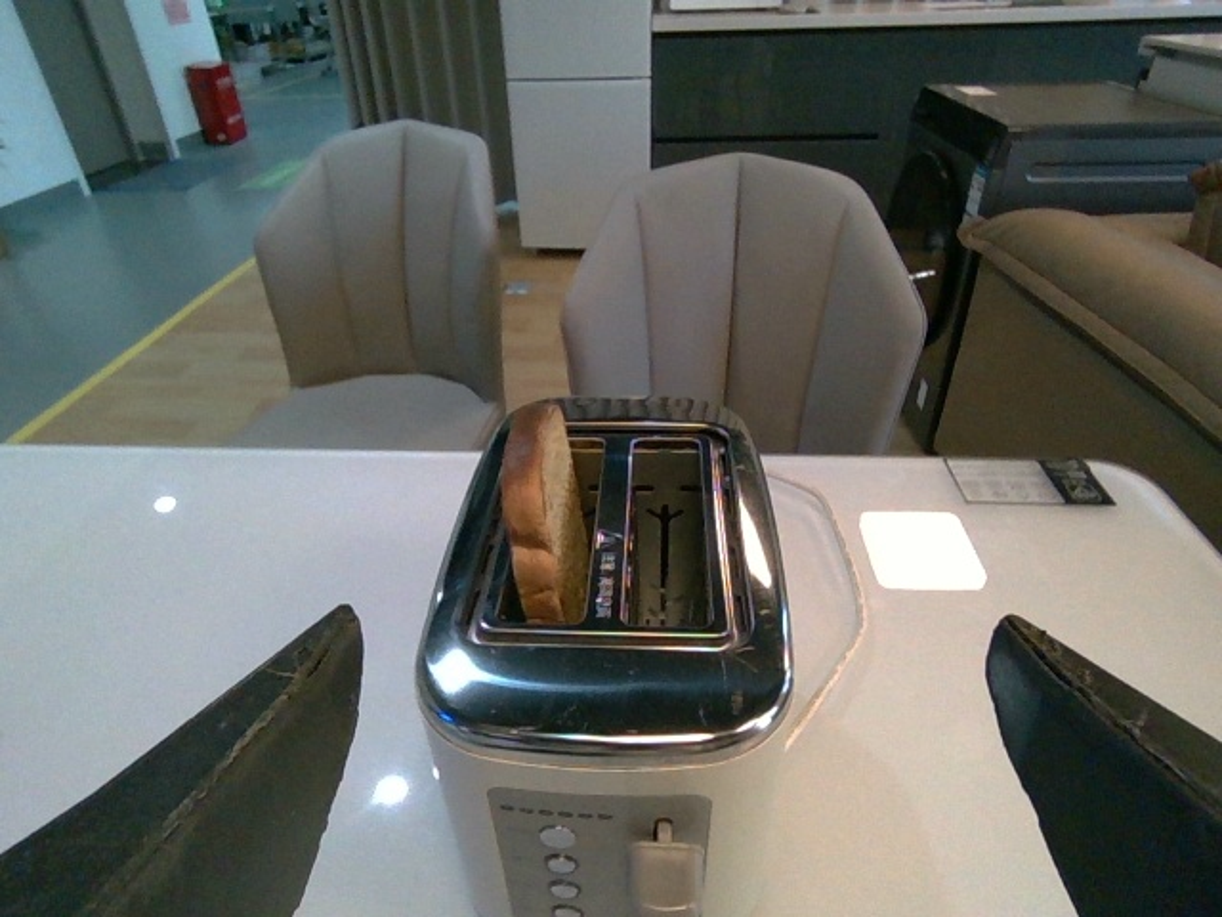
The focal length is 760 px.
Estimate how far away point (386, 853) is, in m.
0.426
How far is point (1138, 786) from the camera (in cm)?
7.5
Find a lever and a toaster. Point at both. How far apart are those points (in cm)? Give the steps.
Lever: at (655, 870), depth ≈ 29.5 cm
Toaster: at (606, 669), depth ≈ 28.8 cm
Gap in the image plane ≈ 8.3 cm
Depth gap = 29.5 − 28.8 = 0.7 cm
Straight-line distance = √(gap in the image plane² + depth gap²) = √(8.3² + 0.7²) = 8.3 cm
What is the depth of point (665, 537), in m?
0.465
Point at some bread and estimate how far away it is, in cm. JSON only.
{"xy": [541, 509], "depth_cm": 33.1}
